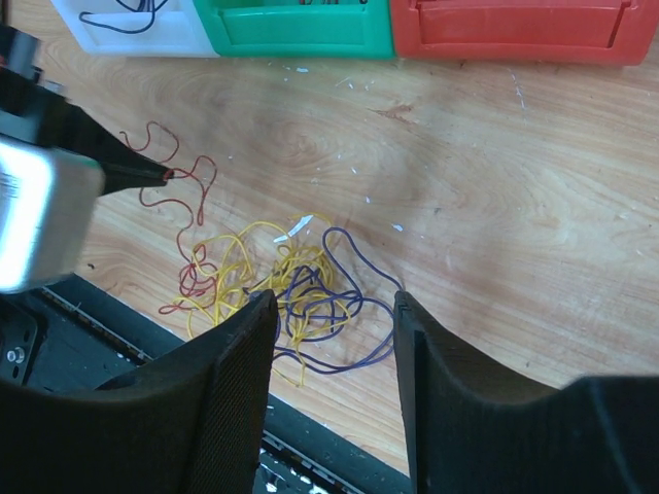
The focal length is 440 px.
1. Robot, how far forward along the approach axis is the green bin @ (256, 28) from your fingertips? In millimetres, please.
185 mm
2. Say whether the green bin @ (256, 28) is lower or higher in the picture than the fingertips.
Higher
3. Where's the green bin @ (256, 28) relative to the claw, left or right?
Left
